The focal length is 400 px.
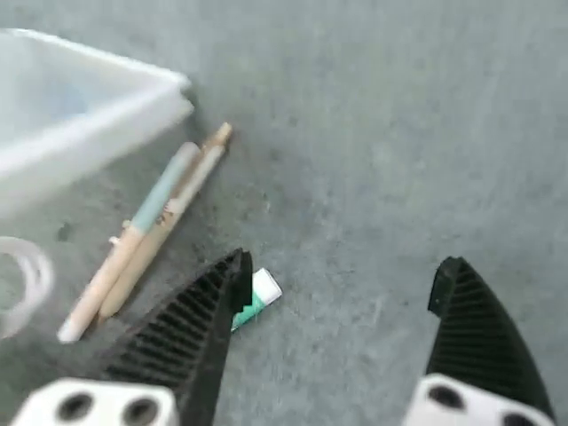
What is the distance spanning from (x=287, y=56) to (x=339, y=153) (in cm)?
7.5

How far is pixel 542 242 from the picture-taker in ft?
0.848

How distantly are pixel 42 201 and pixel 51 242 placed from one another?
27 mm

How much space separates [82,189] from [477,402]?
25.1 cm

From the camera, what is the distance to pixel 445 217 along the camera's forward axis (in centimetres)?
25.9

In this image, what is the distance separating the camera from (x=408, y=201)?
26.0 centimetres

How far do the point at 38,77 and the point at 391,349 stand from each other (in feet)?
0.934

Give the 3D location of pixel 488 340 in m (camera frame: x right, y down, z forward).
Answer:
(0.047, 0.030, 0.091)

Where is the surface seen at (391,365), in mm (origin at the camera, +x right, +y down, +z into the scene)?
(69, 97, 249)

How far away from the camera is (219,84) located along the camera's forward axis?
0.267 m

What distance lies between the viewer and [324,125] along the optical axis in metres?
0.265

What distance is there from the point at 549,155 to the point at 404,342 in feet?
0.510

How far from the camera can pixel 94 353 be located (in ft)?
0.813

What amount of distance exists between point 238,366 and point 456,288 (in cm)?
17.3

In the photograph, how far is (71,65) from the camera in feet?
0.864

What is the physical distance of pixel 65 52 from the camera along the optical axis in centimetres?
26.4

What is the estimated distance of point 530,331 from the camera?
0.253 meters

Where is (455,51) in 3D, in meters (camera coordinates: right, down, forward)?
(0.119, -0.106, 0.273)
